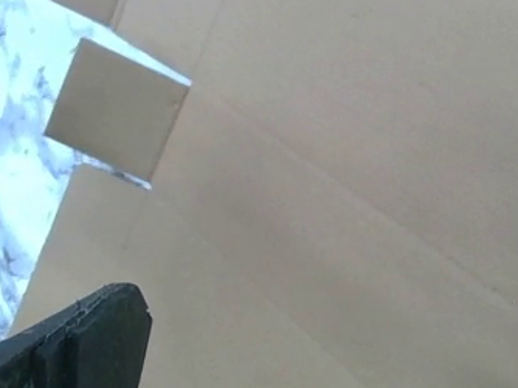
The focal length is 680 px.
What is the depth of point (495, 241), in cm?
23.6
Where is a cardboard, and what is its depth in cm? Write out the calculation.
Location: (117, 104)
Edges: (62, 85), (167, 134)
Size in the image = √((167 − 62)² + (134 − 85)²) = 116 px
True size ≈ 5.7 cm
Depth = focal length × true size / size in the image = 680 × 5.7 / 116 = 33.4 cm
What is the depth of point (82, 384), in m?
0.115
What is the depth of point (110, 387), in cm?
12.9
